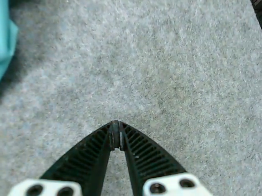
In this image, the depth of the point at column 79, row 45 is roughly 139 mm.
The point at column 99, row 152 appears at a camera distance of 99 mm.
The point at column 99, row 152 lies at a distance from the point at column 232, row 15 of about 186 mm.
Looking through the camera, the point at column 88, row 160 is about 90 mm away.
